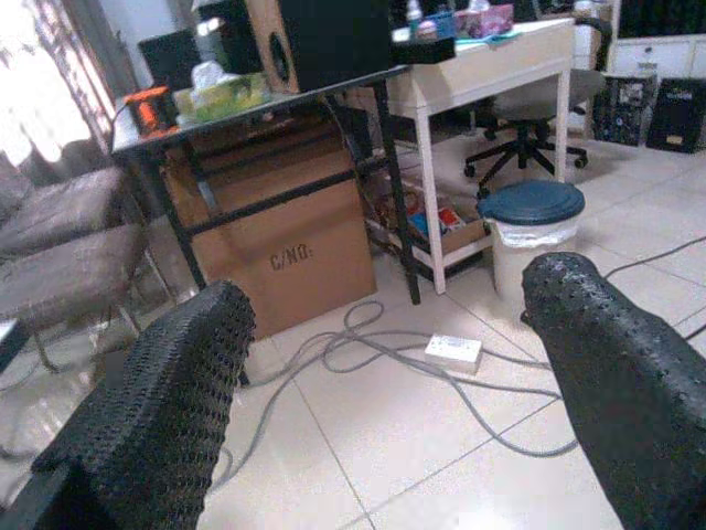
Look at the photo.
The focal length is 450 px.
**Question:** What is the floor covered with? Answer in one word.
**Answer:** Tiles

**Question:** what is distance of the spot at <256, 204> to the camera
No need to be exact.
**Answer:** 1.11 m

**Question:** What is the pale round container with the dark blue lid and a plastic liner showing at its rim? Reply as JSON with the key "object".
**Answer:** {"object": "trash bin"}

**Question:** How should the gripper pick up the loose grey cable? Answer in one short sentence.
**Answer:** Grip it gently and lift it slowly so it doesn't tug on anything it's connected to.

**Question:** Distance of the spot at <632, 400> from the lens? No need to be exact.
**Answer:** 0.07 m

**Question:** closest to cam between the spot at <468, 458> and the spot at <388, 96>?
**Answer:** the spot at <468, 458>

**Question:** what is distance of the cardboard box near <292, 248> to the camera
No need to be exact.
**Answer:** 1.32 m

